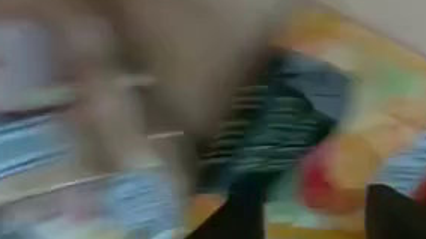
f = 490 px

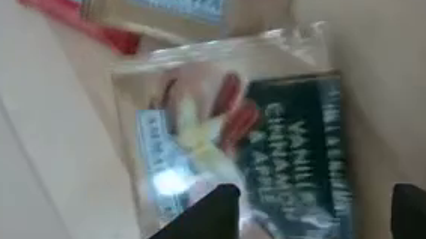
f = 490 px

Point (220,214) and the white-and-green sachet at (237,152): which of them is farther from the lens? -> The white-and-green sachet at (237,152)
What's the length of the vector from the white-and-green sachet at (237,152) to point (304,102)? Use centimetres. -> About 2.5 centimeters
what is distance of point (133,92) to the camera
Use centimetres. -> About 15.7 centimeters
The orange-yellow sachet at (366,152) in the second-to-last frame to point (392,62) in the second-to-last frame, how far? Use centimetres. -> About 2.6 centimeters
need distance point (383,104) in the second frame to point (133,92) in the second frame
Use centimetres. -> About 7.9 centimeters
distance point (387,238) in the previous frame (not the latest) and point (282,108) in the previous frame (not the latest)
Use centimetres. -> About 4.0 centimeters
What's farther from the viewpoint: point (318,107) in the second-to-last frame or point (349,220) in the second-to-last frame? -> Point (349,220) in the second-to-last frame
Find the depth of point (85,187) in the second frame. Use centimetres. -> About 18.5 centimeters
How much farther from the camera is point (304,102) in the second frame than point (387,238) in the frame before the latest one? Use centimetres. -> 3.3 centimeters
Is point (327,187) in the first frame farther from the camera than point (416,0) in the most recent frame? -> Yes
